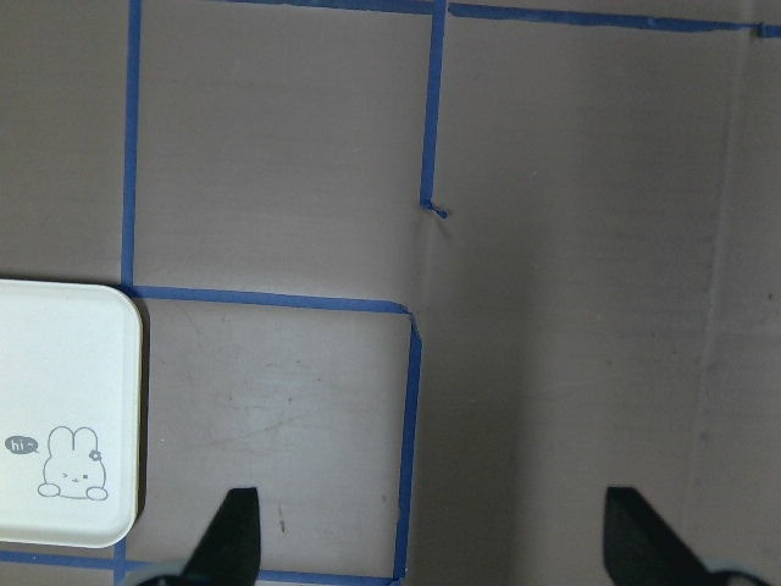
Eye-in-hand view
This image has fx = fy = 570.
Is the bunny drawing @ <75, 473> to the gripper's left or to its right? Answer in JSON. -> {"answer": "left"}
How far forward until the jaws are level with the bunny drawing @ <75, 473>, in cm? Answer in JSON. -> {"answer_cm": 30.6}
